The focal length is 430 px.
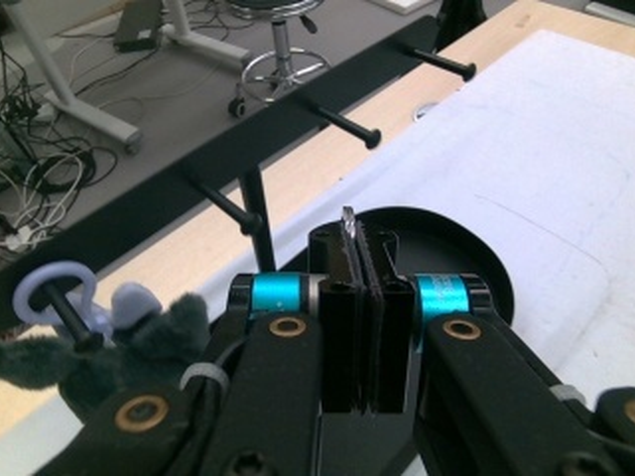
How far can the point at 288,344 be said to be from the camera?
0.07m

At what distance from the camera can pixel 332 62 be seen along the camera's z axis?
1.74 metres

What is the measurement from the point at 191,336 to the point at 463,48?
57.8 cm

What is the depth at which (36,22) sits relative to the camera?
4.565 feet

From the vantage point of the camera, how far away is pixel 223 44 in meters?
1.78

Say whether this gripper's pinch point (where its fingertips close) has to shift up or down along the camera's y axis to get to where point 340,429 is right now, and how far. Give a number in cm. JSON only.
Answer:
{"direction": "down", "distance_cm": 11.9}

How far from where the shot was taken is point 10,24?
2067 millimetres

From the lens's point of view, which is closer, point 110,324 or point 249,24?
point 110,324

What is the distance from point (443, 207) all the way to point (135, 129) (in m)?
1.33

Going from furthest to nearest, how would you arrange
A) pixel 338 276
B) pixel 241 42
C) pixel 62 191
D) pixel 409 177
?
1. pixel 241 42
2. pixel 62 191
3. pixel 409 177
4. pixel 338 276

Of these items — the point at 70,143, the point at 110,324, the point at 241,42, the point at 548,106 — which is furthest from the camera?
the point at 241,42

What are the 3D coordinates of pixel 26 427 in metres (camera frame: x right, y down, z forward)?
(-0.205, 0.134, 0.296)

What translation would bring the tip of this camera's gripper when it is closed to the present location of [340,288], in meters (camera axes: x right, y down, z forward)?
(-0.003, 0.002, -0.029)

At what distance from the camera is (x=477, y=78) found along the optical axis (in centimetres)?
52.3

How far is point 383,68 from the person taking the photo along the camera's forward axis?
22.3cm

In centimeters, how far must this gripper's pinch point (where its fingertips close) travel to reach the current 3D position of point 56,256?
10.5

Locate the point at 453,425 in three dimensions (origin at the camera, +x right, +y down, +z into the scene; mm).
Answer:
(22, 30, 70)

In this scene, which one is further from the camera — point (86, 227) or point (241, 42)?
point (241, 42)

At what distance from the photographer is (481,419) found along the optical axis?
0.05m

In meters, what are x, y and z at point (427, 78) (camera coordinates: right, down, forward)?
(0.144, -0.209, 0.565)

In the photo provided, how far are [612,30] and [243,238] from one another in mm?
593

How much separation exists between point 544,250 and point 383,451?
0.21 m

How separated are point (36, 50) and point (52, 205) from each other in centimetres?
53.4

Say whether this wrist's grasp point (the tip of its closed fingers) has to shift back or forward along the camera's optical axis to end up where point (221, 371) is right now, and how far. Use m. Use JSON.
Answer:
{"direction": "back", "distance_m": 0.045}

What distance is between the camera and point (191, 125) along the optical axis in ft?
5.11

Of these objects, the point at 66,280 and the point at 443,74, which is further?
the point at 443,74

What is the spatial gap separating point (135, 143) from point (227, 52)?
0.57m
